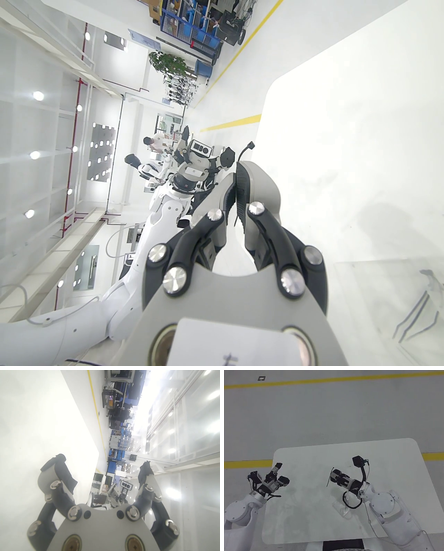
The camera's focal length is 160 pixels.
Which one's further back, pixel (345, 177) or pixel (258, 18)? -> Pixel (258, 18) sits farther back.
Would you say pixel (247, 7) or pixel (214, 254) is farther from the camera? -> That would be pixel (247, 7).
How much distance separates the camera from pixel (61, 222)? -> Roughly 5.28 m.
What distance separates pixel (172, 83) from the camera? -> 5.57 m.
